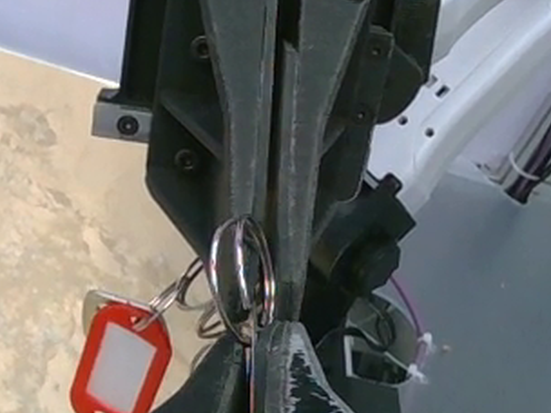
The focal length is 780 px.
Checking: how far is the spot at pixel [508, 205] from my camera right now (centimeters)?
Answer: 80.9 centimeters
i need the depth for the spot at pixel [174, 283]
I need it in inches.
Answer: 22.7 inches
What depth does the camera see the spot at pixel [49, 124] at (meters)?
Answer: 0.661 meters
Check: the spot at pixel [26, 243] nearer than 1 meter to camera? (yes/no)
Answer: Yes
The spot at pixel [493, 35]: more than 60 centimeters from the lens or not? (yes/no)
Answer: No
